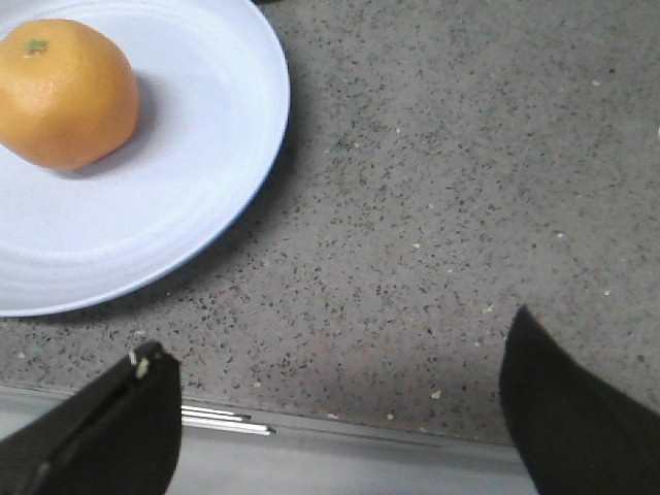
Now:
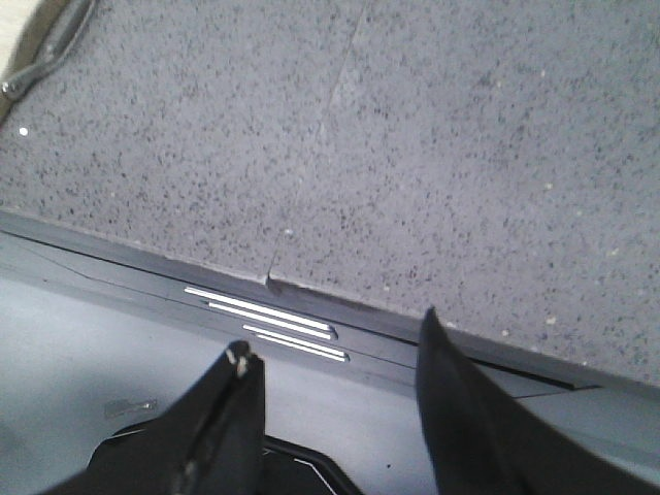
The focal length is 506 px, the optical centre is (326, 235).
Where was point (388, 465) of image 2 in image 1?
out of view
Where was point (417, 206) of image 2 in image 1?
[283, 284]
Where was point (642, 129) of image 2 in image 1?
[499, 178]
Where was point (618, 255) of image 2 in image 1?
[493, 311]
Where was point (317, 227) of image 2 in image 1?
[173, 323]
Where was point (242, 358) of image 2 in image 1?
on the gripper
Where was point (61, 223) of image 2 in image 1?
out of view
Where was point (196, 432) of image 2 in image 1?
on the gripper
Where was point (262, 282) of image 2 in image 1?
hidden
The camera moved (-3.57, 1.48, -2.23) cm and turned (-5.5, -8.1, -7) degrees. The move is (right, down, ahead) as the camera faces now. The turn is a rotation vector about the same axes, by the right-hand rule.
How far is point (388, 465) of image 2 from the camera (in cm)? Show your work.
Same point in image 1: out of view, so can't triangulate
Estimated depth ≈ 97.1 cm
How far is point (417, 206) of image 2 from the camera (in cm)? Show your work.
Same point in image 1: (283, 284)
Lens distortion: small
Corrected for the turn = (283, 284) rotated by (5.5, 8.1, 7) degrees = (352, 234)
Parallax in x = 352 − 417 = -65 px
Pixels from centre = 352 − 326 = 26 px
Depth = (focal length × move right − pixels from centre × move ahead) / parallax = (506 × (-3.57) − 26 × (-2.23)) / (-65) = (-1806.42 − (-57.98)) / (-65) = -1748.44 / (-65) = 26.9 cm
